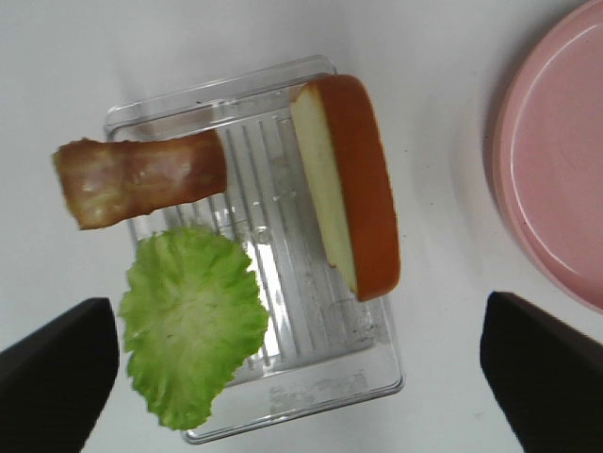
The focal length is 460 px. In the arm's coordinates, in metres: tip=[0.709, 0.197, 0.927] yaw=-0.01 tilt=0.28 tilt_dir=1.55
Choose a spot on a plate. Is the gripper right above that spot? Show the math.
Plate: pixel (547, 162)
Going straight down, the gripper lands at: (293, 228)
Error right in the picture: about 0.165 m
Error up in the picture: about 0.047 m
Picture right, in the arm's axes = (cos(yaw), sin(yaw)) = (cos(-0.01), sin(-0.01)) = (1.000, -0.010)
Picture up, in the arm's axes = (-sin(yaw), cos(yaw)) = (0.010, 1.000)
Move = error right * picture right + error up * picture up = 0.165 * (1.000, -0.010) + 0.047 * (0.010, 1.000) = (0.165, 0.045) m
Goal = tip + move = (0.709, 0.197) + (0.165, 0.045) = (0.874, 0.242) m
Length of the move = sqrt(0.165^2 + 0.045^2) = 0.171 m
Lined up (within 0.02 m)? 0.171 >= 0.02, so no
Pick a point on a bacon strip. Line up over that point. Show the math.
Bacon strip: pixel (114, 183)
Going straight down, the gripper lands at: (293, 228)
Error right in the picture: about -0.095 m
Error up in the picture: about 0.030 m
Picture right, in the arm's axes = (cos(yaw), sin(yaw)) = (cos(-0.01), sin(-0.01)) = (1.000, -0.010)
Picture up, in the arm's axes = (-sin(yaw), cos(yaw)) = (0.010, 1.000)
Move = error right * picture right + error up * picture up = -0.095 * (1.000, -0.010) + 0.030 * (0.010, 1.000) = (-0.095, 0.031) m
Goal = tip + move = (0.709, 0.197) + (-0.095, 0.031) = (0.614, 0.228) m
Length of the move = sqrt((-0.095)^2 + 0.031^2) = 0.100 m
Lined up before moving (within 0.02 m)? 0.100 >= 0.02, so no
